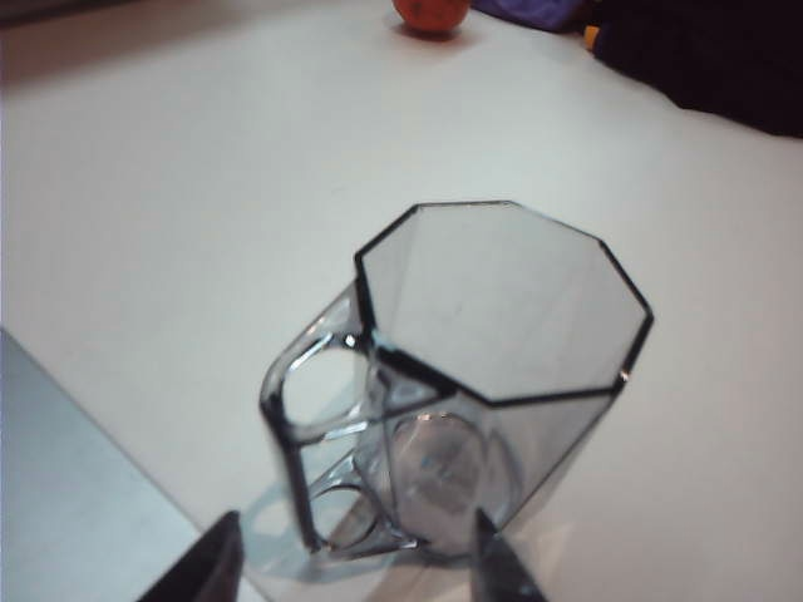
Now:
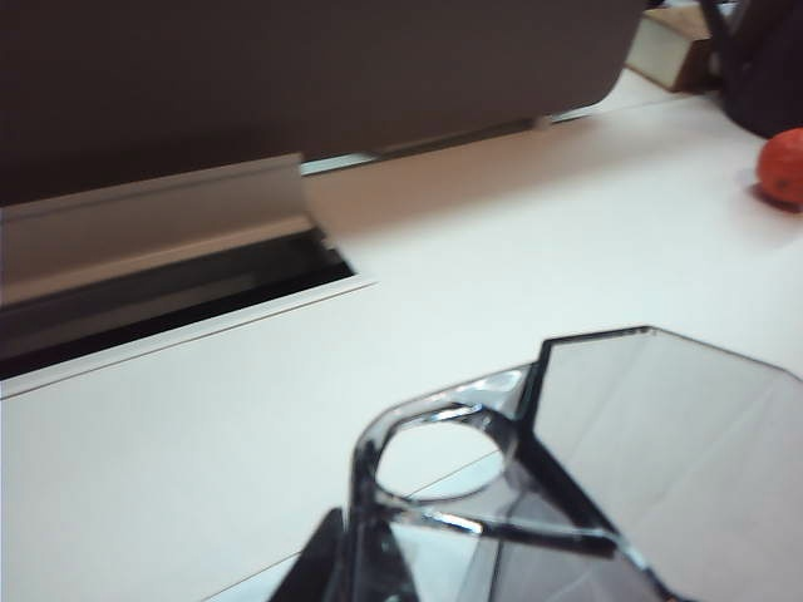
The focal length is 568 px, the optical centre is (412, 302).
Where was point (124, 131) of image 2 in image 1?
out of view
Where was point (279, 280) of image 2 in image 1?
out of view
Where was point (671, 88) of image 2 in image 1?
out of view
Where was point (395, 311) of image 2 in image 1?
out of view
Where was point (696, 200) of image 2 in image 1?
[334, 43]
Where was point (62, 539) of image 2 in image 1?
out of view
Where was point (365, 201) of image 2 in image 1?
out of view
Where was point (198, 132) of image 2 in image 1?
out of view
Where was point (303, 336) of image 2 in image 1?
out of view
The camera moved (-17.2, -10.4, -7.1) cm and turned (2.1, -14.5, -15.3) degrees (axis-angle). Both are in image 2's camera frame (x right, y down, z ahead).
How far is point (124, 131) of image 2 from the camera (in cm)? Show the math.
Match in image 1: out of view, so can't triangulate
Depth by eye ≈ 41.2 cm
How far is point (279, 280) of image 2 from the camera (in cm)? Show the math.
Match in image 1: out of view, so can't triangulate
Depth by eye ≈ 43.8 cm
